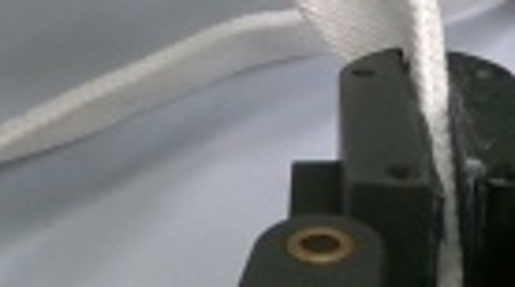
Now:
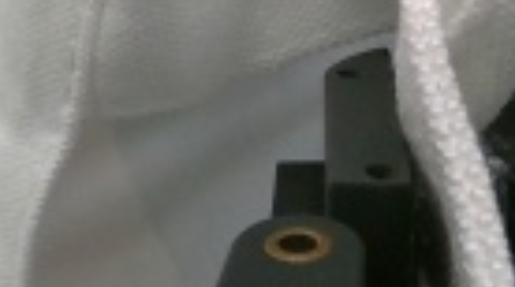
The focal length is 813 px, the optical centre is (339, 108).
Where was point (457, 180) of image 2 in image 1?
moved
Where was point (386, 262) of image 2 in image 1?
on the gripper
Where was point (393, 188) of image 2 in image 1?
on the gripper
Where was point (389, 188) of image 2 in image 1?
on the gripper
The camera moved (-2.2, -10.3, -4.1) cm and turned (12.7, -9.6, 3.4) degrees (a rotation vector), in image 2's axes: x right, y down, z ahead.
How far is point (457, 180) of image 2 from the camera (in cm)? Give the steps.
Match in image 1: it moved, so can't triangulate
Estimated depth ≈ 8.3 cm
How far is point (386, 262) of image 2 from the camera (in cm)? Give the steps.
Match in image 1: it moves with the camera, so can't triangulate
Estimated depth ≈ 8.5 cm
